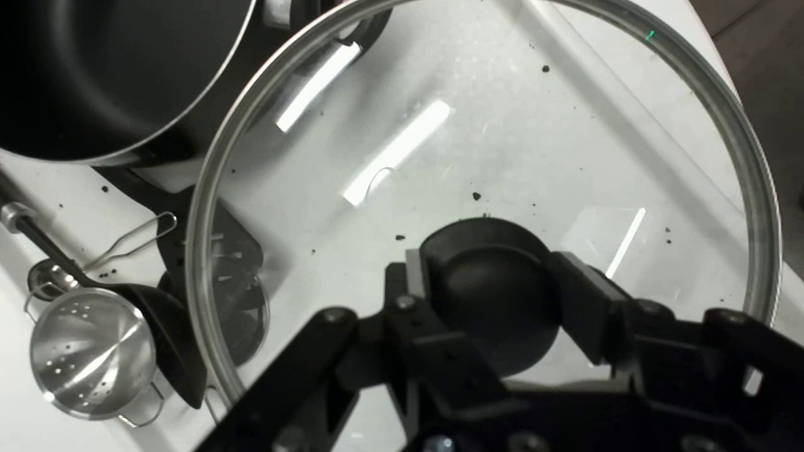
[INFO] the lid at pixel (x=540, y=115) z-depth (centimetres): 32.7
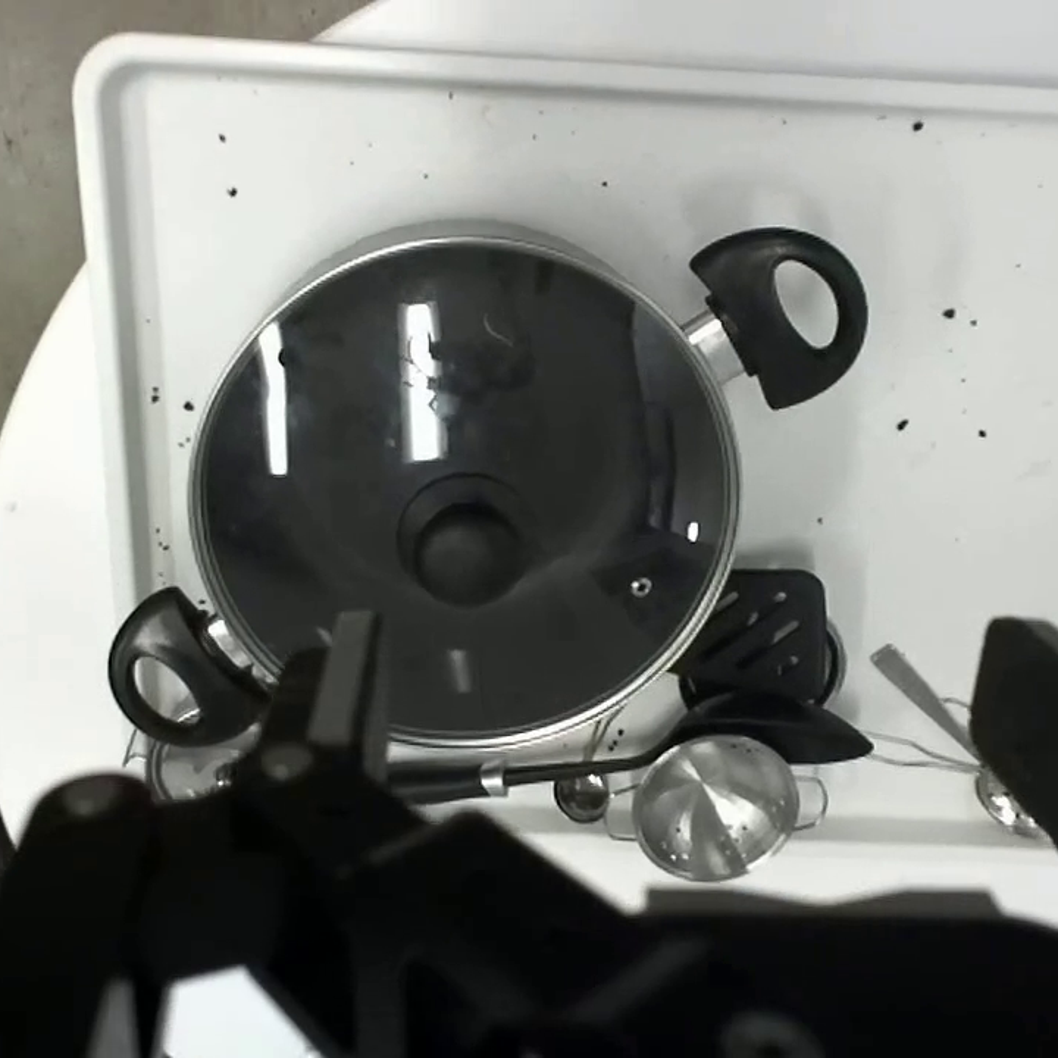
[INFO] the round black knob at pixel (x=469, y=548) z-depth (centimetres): 44.3
